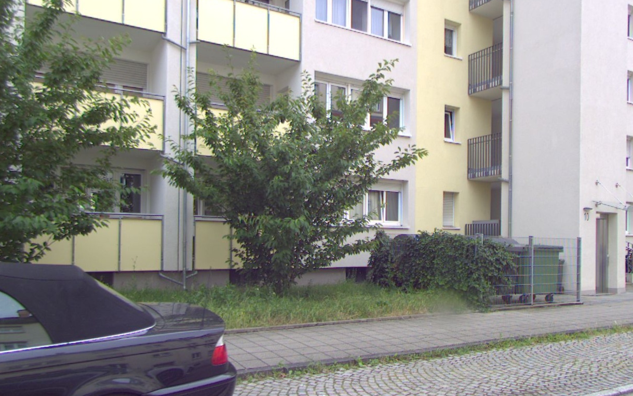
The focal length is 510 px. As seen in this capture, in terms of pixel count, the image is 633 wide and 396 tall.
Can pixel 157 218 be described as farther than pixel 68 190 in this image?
Yes

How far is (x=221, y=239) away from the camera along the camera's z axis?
42.9 ft

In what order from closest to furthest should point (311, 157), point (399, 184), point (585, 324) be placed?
point (585, 324)
point (311, 157)
point (399, 184)

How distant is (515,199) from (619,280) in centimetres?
378

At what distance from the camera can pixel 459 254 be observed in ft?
35.3

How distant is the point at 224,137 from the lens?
434 inches

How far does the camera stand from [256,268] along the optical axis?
34.8ft

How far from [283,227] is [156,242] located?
14.8ft

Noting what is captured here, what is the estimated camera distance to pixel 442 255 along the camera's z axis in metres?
11.1

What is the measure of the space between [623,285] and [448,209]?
565 cm

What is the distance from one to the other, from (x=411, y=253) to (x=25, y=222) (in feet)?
26.5

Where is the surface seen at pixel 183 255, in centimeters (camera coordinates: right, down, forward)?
(-327, 136, 1247)

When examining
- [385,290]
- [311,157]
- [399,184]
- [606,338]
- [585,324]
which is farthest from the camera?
[399,184]

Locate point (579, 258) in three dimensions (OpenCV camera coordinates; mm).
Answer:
(7242, 1606, 14062)

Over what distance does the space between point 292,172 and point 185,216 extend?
4.54 metres

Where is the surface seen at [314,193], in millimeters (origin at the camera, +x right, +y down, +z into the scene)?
(-48, -79, 10032)

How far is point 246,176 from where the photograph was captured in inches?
414

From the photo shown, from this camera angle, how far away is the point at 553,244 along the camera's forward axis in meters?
11.8

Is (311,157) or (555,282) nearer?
(311,157)

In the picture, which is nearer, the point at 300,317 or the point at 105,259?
the point at 300,317

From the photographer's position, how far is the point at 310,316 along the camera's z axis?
8.59 meters

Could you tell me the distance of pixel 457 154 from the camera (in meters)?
17.5

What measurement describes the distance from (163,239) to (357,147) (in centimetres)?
519
